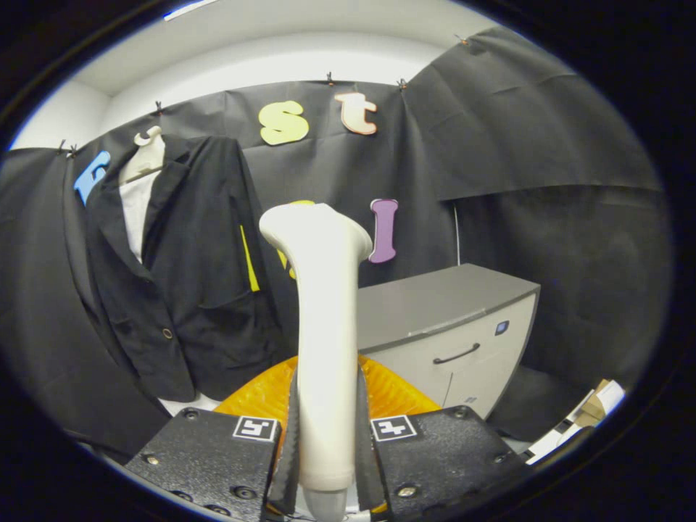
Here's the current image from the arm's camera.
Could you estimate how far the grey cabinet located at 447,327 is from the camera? 0.382 metres
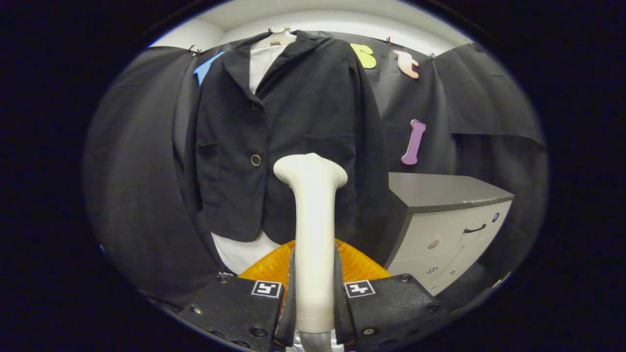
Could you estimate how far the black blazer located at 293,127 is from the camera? 0.271 metres
